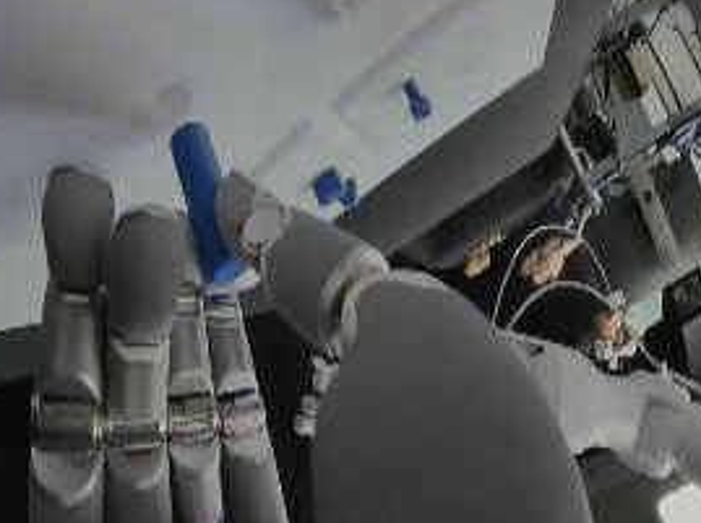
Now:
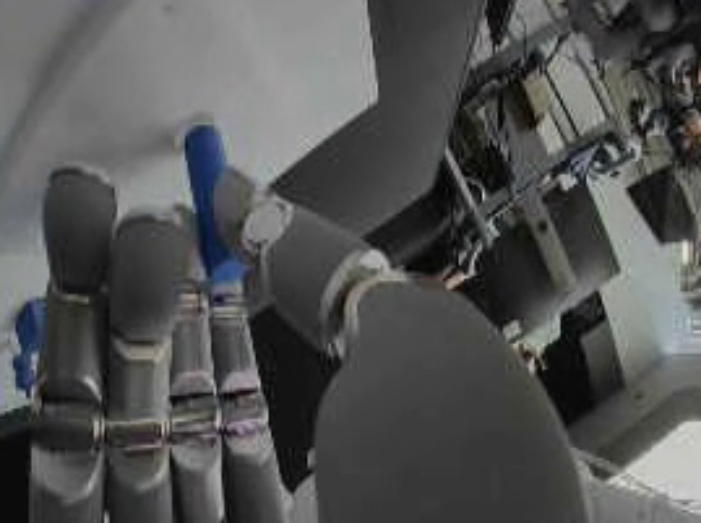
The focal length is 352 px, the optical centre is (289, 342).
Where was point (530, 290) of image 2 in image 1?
[634, 260]
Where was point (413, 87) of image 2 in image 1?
[560, 58]
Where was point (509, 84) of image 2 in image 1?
[613, 54]
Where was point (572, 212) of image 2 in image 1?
[676, 184]
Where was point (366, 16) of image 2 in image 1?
[549, 15]
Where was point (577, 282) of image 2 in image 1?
[680, 256]
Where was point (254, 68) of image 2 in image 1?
[495, 39]
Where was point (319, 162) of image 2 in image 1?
[494, 108]
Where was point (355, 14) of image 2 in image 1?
[545, 13]
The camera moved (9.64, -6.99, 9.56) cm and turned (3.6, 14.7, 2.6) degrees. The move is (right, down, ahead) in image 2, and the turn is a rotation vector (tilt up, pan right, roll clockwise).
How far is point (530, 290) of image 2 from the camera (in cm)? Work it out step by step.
Match in image 1: (634, 260)
Lens distortion: too large to triangulate
Depth by eye ≈ 106.8 cm
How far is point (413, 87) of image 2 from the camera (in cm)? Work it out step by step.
Match in image 1: (560, 58)
Lens distortion: too large to triangulate
Depth by eye ≈ 21.8 cm
